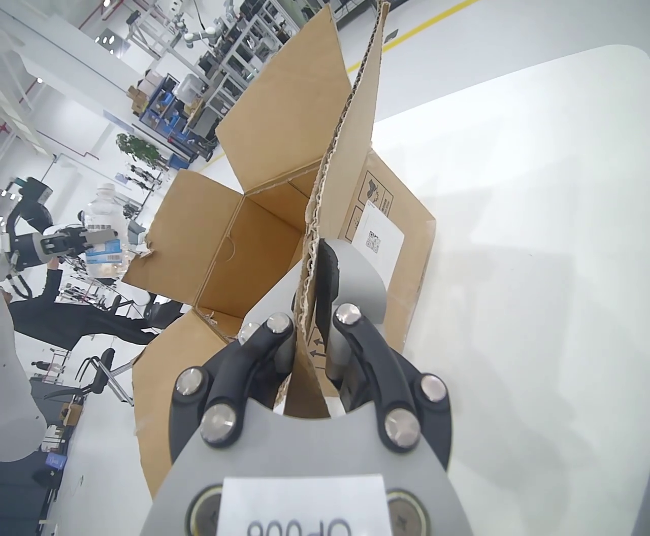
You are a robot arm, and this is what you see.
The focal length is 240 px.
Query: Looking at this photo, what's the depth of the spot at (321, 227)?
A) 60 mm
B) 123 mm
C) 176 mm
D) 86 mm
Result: B) 123 mm
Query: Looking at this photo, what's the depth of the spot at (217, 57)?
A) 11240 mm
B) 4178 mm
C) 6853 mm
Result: B) 4178 mm
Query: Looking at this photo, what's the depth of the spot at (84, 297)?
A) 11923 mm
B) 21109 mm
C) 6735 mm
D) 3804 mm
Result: D) 3804 mm
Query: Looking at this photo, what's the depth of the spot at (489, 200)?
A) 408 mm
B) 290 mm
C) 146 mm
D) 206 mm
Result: B) 290 mm
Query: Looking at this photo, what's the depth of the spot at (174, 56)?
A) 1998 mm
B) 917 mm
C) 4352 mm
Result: C) 4352 mm
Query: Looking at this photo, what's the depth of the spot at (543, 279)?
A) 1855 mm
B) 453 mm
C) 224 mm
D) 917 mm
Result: C) 224 mm
